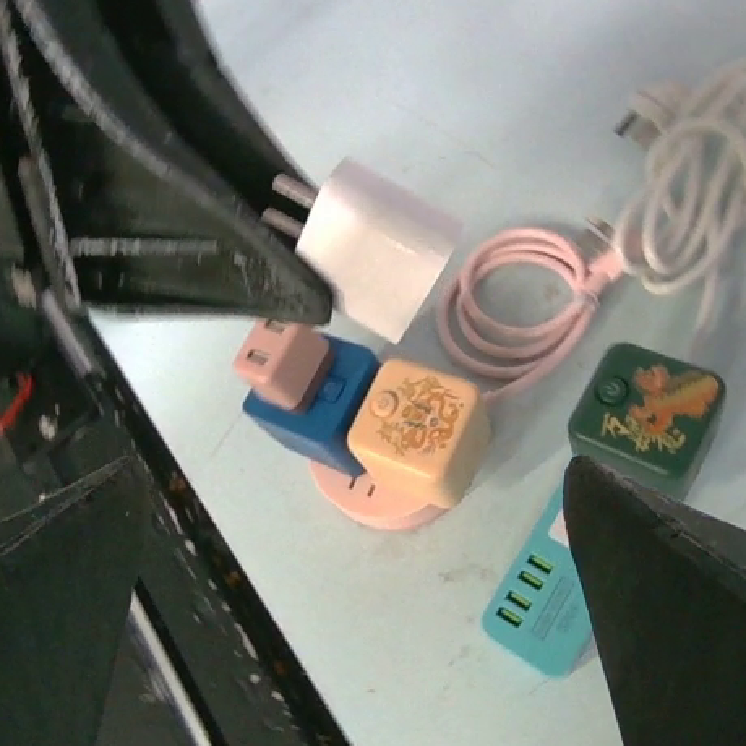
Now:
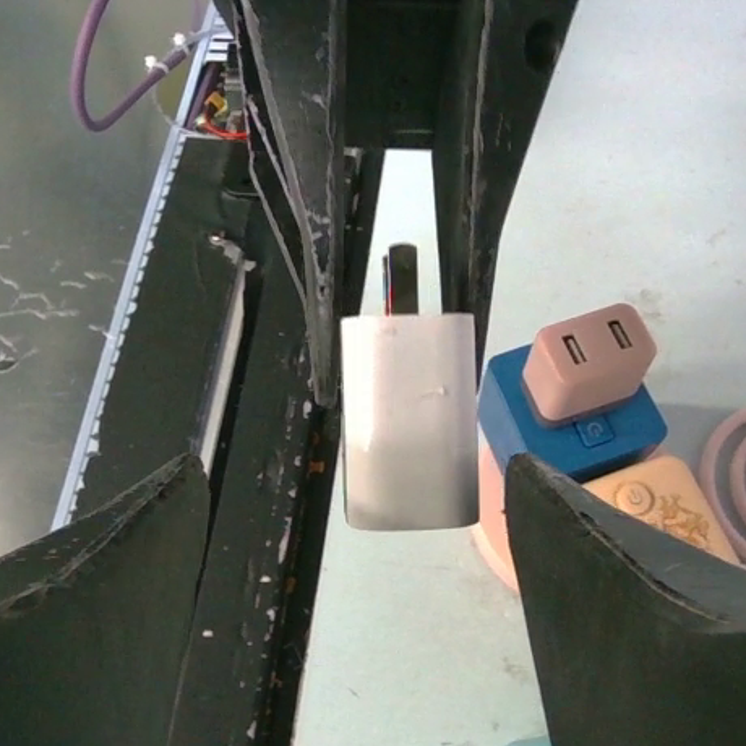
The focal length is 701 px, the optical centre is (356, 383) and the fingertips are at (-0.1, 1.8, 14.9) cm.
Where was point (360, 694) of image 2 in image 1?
[375, 687]
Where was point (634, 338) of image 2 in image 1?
[284, 322]
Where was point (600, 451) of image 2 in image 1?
[344, 396]
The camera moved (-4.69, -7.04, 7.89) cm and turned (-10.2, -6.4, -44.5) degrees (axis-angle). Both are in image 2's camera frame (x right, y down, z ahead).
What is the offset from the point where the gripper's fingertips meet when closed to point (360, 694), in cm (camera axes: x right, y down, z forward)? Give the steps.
Match in image 1: (375, 687)
Lens distortion: small
Without the rotation = (375, 687) rotated by (10.2, 6.4, 44.5) degrees = (282, 517)
Shift in y = 517 - 694 = -177 px
Pixels from centre = 517 - 383 = 134 px
Depth = (focal length × move down - pixels from centre × move ahead) / shift = (701 × (-7.04) - 134 × 7.89) / (-177) = (-4935.04 - 1057.26) / (-177) = -5992.3 / (-177) = 33.9 cm
Right of the camera ≈ 0.2 cm
Down from the camera ≈ 15.2 cm
Offset = (right, down, depth) - fingertips = (0.2, 15.2, 33.9) - (-0.1, 1.8, 14.9) = (0.3, 13.4, 19.0) cm
Between the fingers? no
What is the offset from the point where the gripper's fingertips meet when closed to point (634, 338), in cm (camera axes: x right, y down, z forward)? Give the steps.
Match in image 1: (284, 322)
Lens distortion: small
Without the rotation = (284, 322) rotated by (10.2, 6.4, 44.5) degrees = (467, 200)
Shift in x = 467 - 634 = -167 px
Pixels from centre = 467 - 356 = 111 px
Depth = (focal length × move right - pixels from centre × move ahead) / shift = (701 × (-4.69) - 111 × 7.89) / (-167) = (-3287.69 - 875.79) / (-167) = -4163.48 / (-167) = 24.9 cm
Right of the camera = (x - centre x) × depth / focal length = (634 - 356) × 24.9 / 701 = 9.9 cm
Down from the camera = (y - centre y) × depth / focal length = (338 - 383) × 24.9 / 701 = -1.6 cm
Offset = (right, down, depth) - fingertips = (9.9, -1.6, 24.9) - (-0.1, 1.8, 14.9) = (10.0, -3.4, 10.0) cm
Between the fingers? no
